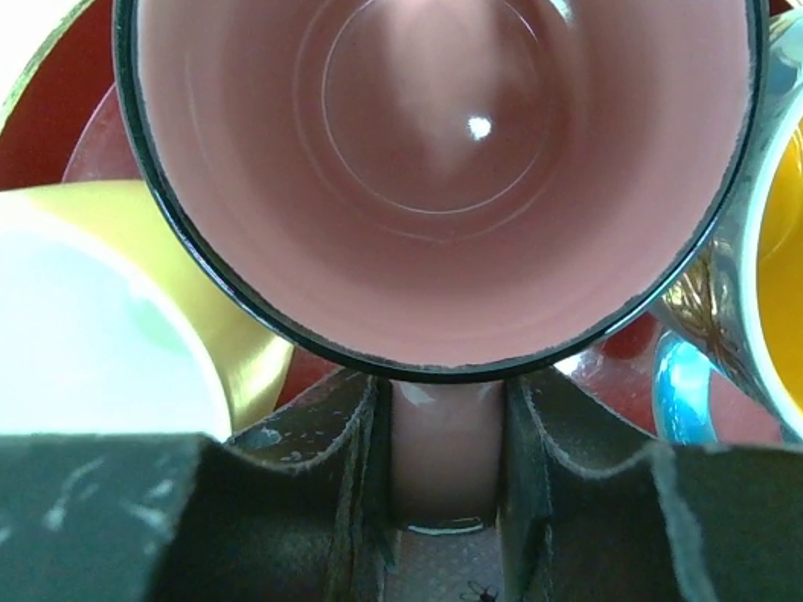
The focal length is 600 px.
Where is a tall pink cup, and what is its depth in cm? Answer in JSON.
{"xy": [439, 107], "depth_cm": 13.1}
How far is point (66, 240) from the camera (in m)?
0.096
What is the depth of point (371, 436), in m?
0.074
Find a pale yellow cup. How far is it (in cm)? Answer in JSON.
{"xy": [110, 336], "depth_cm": 17.5}
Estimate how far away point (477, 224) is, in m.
0.129
